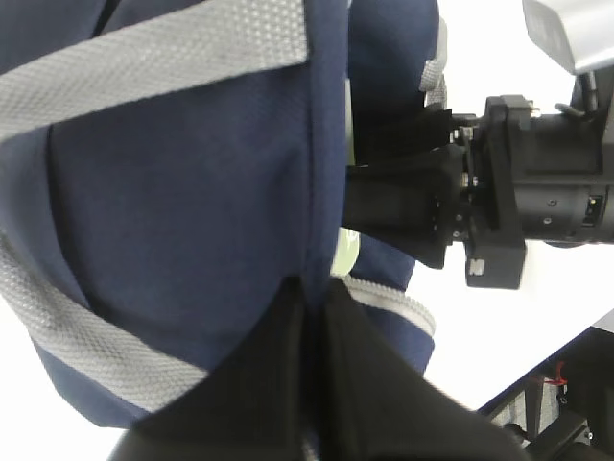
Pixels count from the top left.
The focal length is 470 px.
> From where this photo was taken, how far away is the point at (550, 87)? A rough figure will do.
~50 centimeters.
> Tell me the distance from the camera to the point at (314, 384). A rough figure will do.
~10 centimeters.
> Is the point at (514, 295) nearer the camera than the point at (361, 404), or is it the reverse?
The point at (361, 404).
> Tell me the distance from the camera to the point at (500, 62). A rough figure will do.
~46 centimeters.
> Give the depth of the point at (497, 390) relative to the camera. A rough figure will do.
~51 centimeters.
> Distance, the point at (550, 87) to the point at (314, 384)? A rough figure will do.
~51 centimeters.
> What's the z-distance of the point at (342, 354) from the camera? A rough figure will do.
~8 centimeters.
